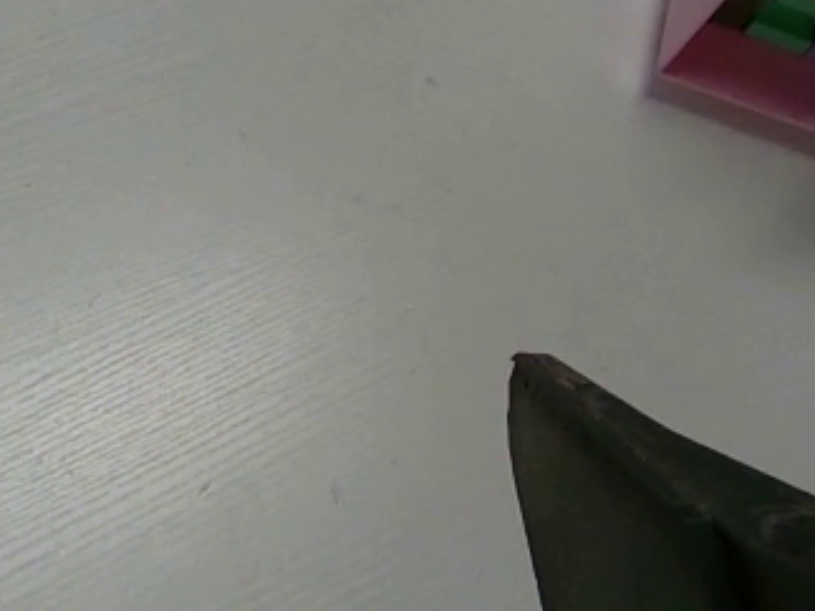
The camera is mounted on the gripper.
**If I flick the green block @ [785, 26] sideways toward whichever left-or-right border of the image is closest, does it go right or left?**
right

**If I flick the green block @ [785, 26] sideways toward whichever left-or-right border of the image is closest, does it go right or left?**
right

